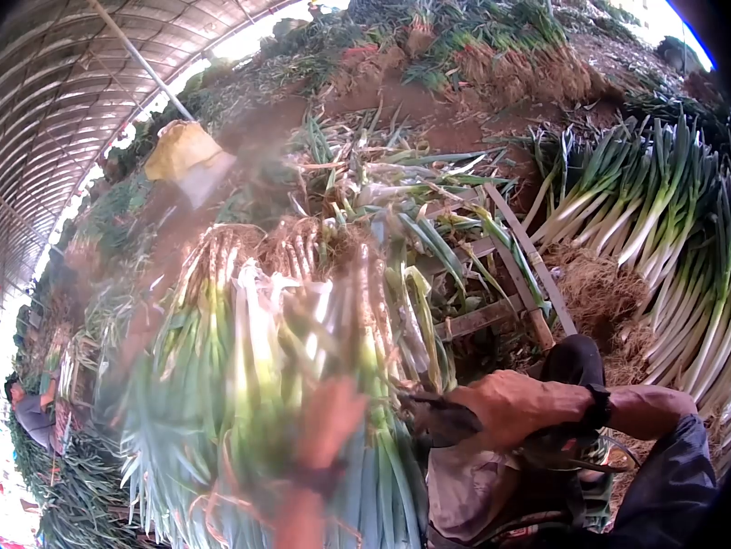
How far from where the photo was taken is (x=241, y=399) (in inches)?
16.97

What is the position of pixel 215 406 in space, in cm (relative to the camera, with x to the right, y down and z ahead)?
(-27.6, 24.5, 42.8)

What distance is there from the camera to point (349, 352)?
21.40 inches

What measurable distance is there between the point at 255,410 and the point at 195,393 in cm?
14.0

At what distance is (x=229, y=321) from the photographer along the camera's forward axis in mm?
561

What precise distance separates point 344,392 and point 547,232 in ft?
2.63

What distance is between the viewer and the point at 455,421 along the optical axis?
284mm

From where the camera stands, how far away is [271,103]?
2383mm

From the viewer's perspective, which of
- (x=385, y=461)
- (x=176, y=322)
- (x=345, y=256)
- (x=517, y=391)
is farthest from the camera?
(x=345, y=256)

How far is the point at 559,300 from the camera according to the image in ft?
1.69

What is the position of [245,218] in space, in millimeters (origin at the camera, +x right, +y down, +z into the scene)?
(-544, -260, 1188)

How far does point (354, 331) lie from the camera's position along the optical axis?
560 millimetres

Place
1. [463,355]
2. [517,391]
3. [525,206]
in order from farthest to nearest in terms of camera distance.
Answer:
1. [525,206]
2. [463,355]
3. [517,391]

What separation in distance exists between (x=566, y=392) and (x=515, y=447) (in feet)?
0.31

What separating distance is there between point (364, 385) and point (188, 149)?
1.76m

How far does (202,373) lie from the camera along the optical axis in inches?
18.29

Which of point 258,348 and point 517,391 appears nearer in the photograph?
point 517,391

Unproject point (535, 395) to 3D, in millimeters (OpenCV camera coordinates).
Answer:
(195, 132, 254)

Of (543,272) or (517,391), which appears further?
(543,272)

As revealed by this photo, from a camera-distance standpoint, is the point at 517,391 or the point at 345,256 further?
the point at 345,256

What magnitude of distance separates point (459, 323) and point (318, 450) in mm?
408

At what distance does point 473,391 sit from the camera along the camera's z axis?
0.28 metres

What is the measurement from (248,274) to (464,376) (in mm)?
677
